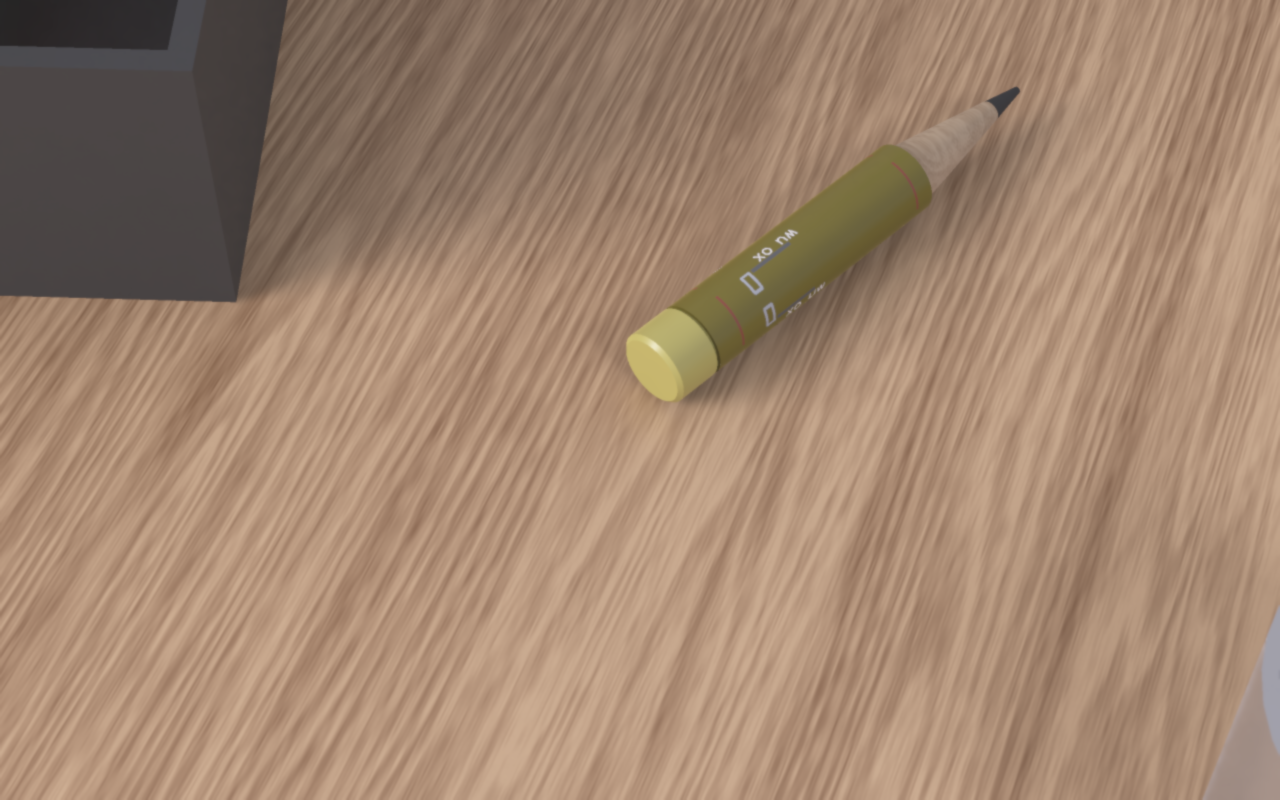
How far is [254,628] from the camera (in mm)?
514

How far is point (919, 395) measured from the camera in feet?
1.815

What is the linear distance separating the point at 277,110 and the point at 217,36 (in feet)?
0.233

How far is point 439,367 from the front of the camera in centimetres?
55.7

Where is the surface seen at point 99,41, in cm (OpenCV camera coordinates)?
(-13.6, -9.0, 61.6)

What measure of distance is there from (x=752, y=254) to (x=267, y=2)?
0.461 ft

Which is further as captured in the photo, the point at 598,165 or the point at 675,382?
the point at 598,165

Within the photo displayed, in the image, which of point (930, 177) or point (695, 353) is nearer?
point (695, 353)

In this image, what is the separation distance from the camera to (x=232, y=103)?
0.556 metres

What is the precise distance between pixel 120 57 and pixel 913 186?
184mm

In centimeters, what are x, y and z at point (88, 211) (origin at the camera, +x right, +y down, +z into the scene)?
(-12.3, -4.2, 54.5)

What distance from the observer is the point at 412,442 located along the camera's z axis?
544 mm

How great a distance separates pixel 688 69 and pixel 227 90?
12.5cm

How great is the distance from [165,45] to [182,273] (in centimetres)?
8.3

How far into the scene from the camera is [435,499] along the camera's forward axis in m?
0.535

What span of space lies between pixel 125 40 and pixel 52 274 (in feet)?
0.270

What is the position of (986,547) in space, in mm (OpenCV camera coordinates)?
(75, 32, 528)

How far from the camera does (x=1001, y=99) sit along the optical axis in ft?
1.951

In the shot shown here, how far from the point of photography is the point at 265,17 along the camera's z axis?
23.51 inches

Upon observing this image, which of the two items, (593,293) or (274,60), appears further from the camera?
(274,60)

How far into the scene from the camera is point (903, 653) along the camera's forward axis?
1.678ft
